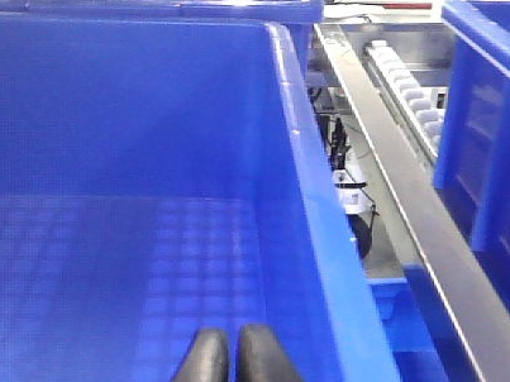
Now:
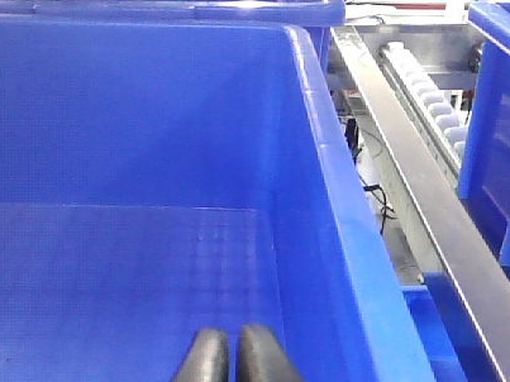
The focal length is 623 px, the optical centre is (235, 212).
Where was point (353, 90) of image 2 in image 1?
[338, 87]
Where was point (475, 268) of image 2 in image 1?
[445, 252]
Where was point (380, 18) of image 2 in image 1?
[367, 17]
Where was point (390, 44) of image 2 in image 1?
[374, 43]
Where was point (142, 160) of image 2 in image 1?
[131, 152]
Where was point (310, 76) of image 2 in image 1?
[288, 69]
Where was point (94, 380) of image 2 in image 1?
[84, 358]
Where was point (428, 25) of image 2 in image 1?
[411, 24]
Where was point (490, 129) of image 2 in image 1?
[463, 122]
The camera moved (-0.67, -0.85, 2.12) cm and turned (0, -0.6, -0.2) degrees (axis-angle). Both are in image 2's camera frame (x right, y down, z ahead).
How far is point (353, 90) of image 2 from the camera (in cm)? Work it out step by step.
In image 1: (338, 87)
Lens distortion: small
With the camera's turn undone = (338, 87) rotated by (0, 0.6, 0.2) degrees = (345, 87)
Disparity in x = 345 − 353 = -8 px, too small to triangulate
Depth by eye ≈ 70.3 cm
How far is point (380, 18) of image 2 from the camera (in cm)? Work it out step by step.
In image 1: (367, 17)
Lens distortion: small
With the camera's turn undone = (367, 17) rotated by (0, 0.6, 0.2) degrees = (375, 17)
Disparity in x = 375 − 380 = -5 px, too small to triangulate
Depth by eye ≈ 100.2 cm
